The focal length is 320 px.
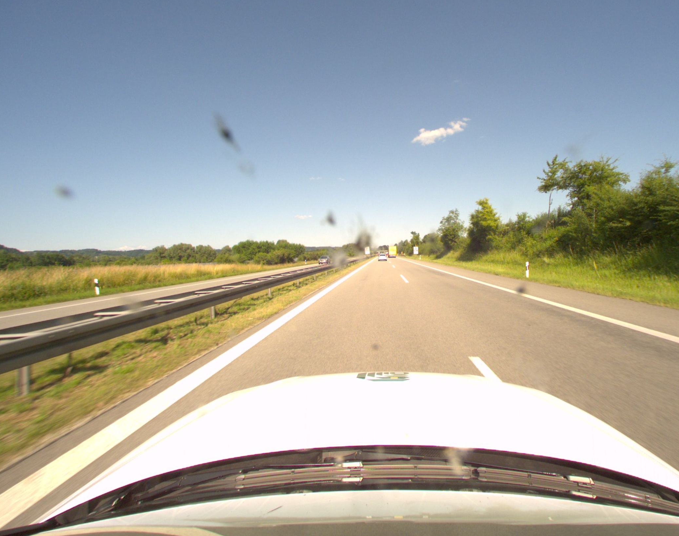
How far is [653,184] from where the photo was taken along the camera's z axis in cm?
1254

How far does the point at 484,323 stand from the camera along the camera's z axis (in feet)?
21.1

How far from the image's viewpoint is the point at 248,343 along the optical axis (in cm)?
579

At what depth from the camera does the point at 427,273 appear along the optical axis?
71.8 feet

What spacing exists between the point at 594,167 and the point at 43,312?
3188 cm

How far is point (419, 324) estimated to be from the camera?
259 inches

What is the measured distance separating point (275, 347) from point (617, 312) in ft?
25.7

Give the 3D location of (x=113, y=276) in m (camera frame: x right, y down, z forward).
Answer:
(-16.99, 0.53, 26.89)

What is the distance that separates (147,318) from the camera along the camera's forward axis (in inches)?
220

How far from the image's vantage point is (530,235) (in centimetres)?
2592

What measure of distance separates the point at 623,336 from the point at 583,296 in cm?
539

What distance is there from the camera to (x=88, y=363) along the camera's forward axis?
518cm

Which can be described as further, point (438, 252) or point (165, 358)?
point (438, 252)

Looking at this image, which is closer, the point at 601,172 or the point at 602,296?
the point at 602,296

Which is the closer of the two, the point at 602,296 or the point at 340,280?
the point at 602,296

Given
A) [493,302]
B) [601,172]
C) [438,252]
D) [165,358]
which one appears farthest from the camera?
[438,252]

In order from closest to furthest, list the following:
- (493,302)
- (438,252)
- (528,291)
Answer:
(493,302) → (528,291) → (438,252)

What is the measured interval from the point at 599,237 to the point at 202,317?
63.3 ft

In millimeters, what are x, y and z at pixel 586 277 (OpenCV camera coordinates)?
(12152, 481, 14274)

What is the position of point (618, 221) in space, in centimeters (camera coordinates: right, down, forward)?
(1460, -234, 1481)

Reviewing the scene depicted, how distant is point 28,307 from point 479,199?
34732mm

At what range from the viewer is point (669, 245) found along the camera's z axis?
457 inches

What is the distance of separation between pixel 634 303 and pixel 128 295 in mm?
21596
